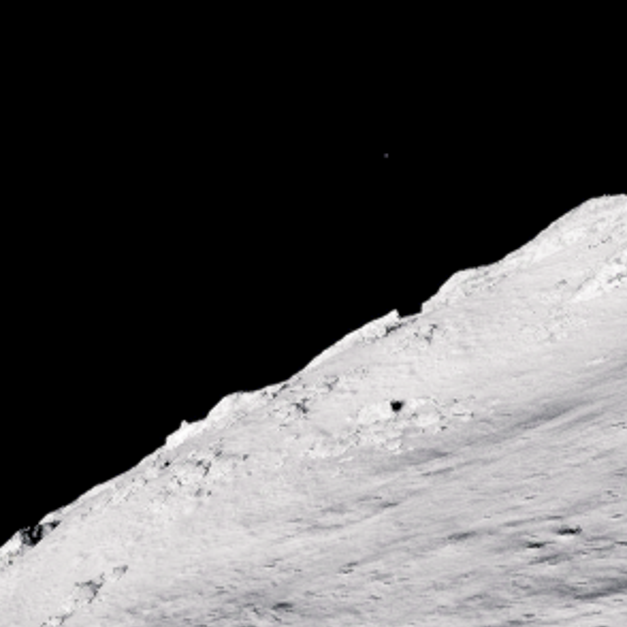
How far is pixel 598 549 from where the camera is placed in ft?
56.6

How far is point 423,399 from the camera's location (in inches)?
1775

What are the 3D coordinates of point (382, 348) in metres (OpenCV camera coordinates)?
(5.87, 3.44, 59.32)

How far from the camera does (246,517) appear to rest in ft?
127

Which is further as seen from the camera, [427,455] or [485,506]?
[427,455]

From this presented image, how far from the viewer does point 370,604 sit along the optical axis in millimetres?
19664

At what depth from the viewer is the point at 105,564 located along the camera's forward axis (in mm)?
41699

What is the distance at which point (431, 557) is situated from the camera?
2126 centimetres

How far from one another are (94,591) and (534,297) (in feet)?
130

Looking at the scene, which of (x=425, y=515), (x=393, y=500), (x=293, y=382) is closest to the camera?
(x=425, y=515)

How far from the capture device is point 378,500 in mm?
31768

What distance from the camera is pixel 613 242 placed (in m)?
59.5

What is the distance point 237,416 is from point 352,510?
27995 millimetres

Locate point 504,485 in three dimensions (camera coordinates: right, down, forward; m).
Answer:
(7.04, 6.52, 25.15)

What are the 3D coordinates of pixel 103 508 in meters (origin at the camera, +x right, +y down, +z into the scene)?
(-17.37, 16.34, 54.08)

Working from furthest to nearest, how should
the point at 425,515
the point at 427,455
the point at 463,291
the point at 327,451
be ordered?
1. the point at 463,291
2. the point at 327,451
3. the point at 427,455
4. the point at 425,515

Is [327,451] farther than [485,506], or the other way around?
[327,451]

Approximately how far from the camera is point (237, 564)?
32094 mm

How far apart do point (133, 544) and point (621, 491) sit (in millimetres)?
32272

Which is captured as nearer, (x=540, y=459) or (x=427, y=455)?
(x=540, y=459)

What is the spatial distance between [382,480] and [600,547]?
728 inches

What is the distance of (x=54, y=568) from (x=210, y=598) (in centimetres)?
2310

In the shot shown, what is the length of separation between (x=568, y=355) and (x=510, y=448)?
15568 mm
